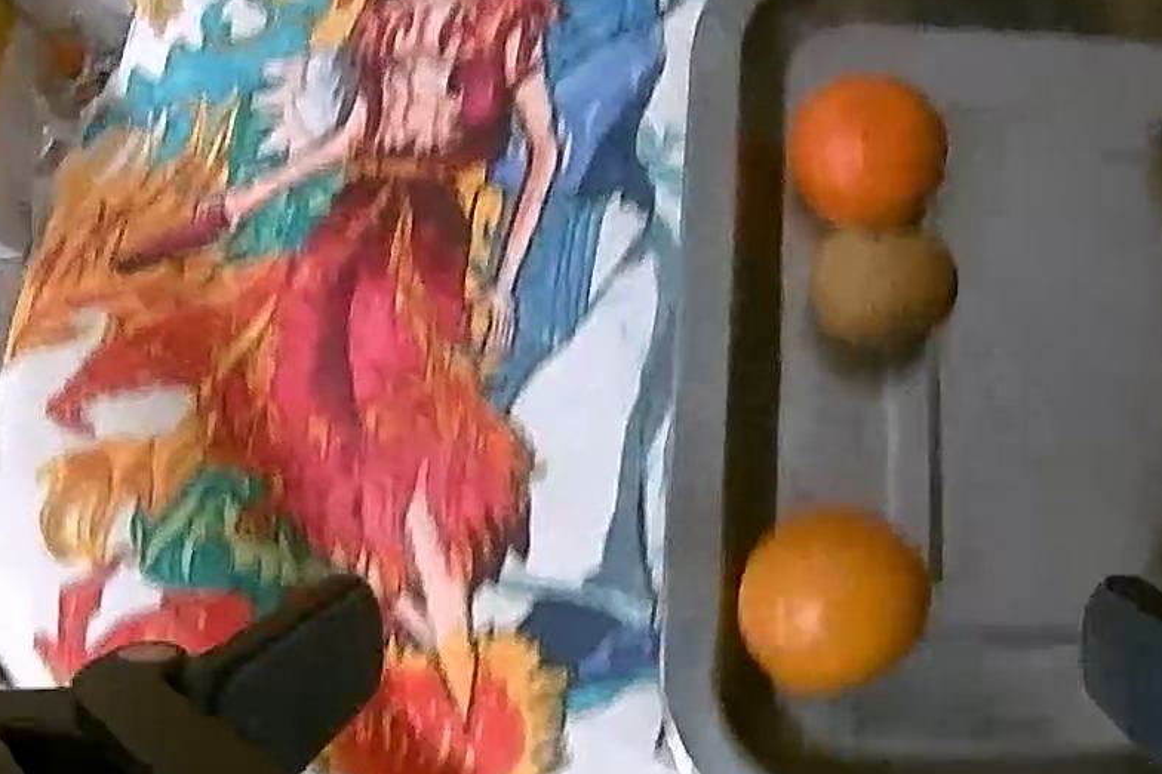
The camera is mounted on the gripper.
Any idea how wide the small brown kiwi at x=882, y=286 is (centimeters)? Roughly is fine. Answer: Approximately 3 centimeters
